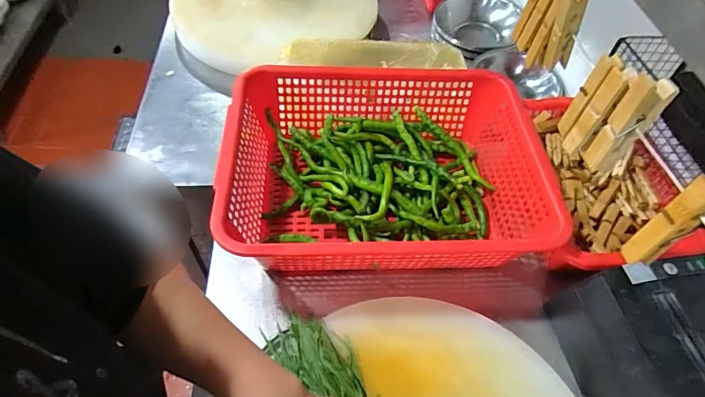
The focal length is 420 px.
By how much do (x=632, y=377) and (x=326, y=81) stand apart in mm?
495

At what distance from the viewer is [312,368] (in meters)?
0.444

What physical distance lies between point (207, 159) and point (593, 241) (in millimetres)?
637

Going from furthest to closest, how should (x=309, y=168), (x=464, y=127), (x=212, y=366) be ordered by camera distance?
(x=464, y=127), (x=309, y=168), (x=212, y=366)

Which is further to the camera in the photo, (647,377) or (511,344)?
(511,344)

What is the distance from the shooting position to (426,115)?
656 millimetres

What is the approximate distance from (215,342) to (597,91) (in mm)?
331

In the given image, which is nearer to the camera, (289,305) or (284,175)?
(289,305)

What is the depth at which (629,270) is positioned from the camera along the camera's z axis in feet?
1.403

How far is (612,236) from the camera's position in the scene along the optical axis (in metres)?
0.548

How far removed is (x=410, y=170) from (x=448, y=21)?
0.510m

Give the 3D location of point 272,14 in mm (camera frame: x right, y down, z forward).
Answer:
(-186, -427, 985)

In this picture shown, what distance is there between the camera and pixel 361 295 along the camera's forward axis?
20.76 inches

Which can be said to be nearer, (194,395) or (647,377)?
(647,377)

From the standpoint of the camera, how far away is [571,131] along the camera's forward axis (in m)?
0.277

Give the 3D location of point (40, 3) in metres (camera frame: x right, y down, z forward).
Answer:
(-1.555, -0.976, 2.117)

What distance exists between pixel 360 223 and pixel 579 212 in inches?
11.91

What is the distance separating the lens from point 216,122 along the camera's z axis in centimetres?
81.1

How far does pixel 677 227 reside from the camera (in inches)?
7.96

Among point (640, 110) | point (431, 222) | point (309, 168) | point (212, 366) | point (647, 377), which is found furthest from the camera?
point (309, 168)

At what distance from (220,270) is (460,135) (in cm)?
41.8

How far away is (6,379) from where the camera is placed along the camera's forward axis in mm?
256

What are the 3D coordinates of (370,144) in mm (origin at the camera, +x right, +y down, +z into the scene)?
(27, -80, 627)
